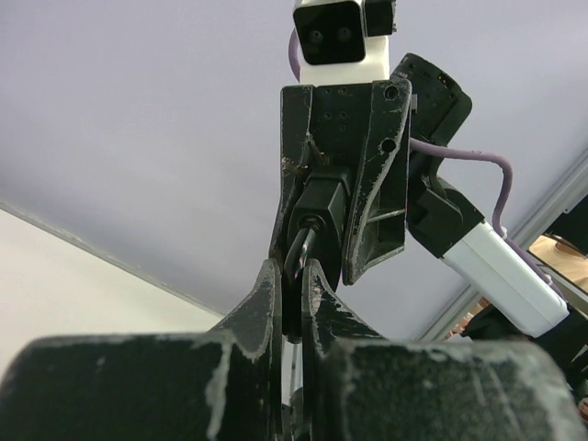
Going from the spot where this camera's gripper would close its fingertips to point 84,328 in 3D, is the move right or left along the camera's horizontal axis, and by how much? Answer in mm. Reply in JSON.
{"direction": "left", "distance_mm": 320}

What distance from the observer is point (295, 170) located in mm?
199

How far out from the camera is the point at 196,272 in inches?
29.64

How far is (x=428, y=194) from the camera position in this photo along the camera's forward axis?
30.2 centimetres

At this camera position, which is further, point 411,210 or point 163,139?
point 163,139

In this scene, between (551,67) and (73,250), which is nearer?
(551,67)

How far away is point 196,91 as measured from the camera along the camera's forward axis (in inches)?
24.26

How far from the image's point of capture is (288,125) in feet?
0.693

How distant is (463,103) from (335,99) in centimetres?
13.2

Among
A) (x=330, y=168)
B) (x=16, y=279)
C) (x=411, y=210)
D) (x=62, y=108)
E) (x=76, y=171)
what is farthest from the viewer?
(x=76, y=171)

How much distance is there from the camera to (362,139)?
197 millimetres

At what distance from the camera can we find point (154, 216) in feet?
2.323

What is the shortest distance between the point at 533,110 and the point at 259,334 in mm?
709

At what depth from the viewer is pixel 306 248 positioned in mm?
156

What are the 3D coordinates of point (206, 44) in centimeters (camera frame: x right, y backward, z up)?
(-15.4, -58.8, 28.9)

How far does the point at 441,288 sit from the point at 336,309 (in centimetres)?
73.9

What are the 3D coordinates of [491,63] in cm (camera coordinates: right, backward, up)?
(31.8, -58.6, 25.7)

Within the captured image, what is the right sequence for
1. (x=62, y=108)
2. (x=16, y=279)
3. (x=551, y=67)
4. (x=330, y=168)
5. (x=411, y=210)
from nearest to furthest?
(x=330, y=168) → (x=411, y=210) → (x=16, y=279) → (x=551, y=67) → (x=62, y=108)

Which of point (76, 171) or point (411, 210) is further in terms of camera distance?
point (76, 171)

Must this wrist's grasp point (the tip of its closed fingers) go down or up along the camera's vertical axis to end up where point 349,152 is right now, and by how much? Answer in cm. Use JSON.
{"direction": "up", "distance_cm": 5.6}

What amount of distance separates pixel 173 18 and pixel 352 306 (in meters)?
0.642

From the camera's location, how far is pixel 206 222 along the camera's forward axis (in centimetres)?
70.9

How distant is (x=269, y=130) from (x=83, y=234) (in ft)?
1.455

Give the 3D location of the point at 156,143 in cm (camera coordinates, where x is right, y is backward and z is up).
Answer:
(-26.2, -65.4, 13.9)

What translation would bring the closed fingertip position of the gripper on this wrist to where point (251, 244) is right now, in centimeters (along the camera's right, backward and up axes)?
(-9.5, -57.6, -3.2)

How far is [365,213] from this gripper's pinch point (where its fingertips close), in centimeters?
5.6

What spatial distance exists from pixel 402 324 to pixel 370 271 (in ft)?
0.526
